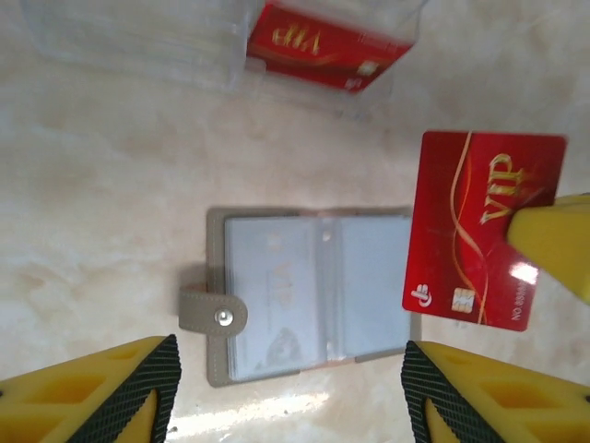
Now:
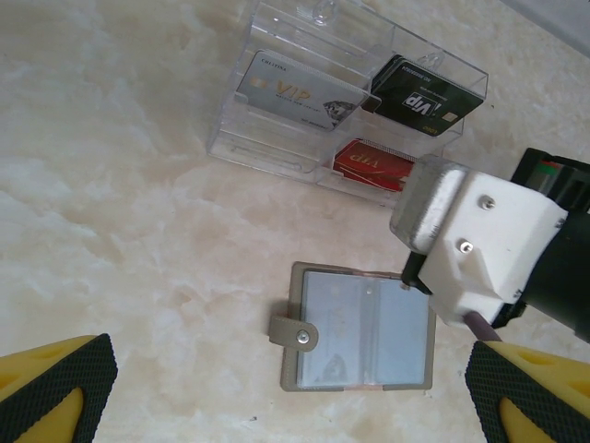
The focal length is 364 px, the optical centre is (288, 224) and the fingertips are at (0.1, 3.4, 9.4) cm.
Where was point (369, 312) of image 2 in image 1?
[328, 265]
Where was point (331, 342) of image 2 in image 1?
[274, 314]
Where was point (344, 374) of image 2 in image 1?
[297, 352]
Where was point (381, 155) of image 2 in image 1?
[319, 29]
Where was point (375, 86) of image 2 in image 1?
out of view
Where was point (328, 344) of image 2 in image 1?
[270, 317]
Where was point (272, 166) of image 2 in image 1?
[156, 67]
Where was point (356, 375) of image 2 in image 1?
[315, 351]
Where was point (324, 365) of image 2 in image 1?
[267, 346]
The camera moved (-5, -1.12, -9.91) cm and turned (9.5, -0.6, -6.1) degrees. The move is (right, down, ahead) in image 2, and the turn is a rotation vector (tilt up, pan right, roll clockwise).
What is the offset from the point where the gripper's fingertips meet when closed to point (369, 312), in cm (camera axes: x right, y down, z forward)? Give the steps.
Same point in image 1: (328, 265)
Lens distortion: small
Corrected for the turn = (328, 265) rotated by (-9.5, 0.6, 6.1) degrees = (325, 332)
Parallax in x = 325 - 369 = -44 px
Pixels from centre = 325 - 288 = 37 px
Depth = (focal length * move right - pixels from centre * move ahead) / parallax = (364 * (-5) - 37 * (-9.91)) / (-44) = (-1820 - (-366.67)) / (-44) = -1453.33 / (-44) = 33.0 cm
Right of the camera = (x - centre x) * depth / focal length = (369 - 288) * 33.0 / 364 = 7.3 cm
Down from the camera = (y - centre y) * depth / focal length = (312 - 224) * 33.0 / 364 = 8.0 cm
From the fingertips = (right, down, depth) - fingertips = (7.3, 8.0, 33.0) - (0.1, 3.4, 9.4) = (7.2, 4.6, 23.6) cm
Would closing now pinch that exact spot? no
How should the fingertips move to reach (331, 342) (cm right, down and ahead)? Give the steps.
Same point in image 1: (274, 314)
Lens distortion: small
Corrected for the turn = (274, 314) rotated by (-9.5, 0.6, 6.1) degrees = (264, 379)
Parallax in x = 264 - 331 = -67 px
Pixels from centre = 264 - 288 = -24 px
Depth = (focal length * move right - pixels from centre * move ahead) / parallax = (364 * (-5) - (-24) * (-9.91)) / (-67) = (-1820 - 237.84) / (-67) = -2057.84 / (-67) = 30.7 cm
Right of the camera = (x - centre x) * depth / focal length = (331 - 288) * 30.7 / 364 = 3.6 cm
Down from the camera = (y - centre y) * depth / focal length = (342 - 224) * 30.7 / 364 = 10.0 cm
From the fingertips = (right, down, depth) - fingertips = (3.6, 10.0, 30.7) - (0.1, 3.4, 9.4) = (3.5, 6.6, 21.3) cm
Would closing now pinch that exact spot? no
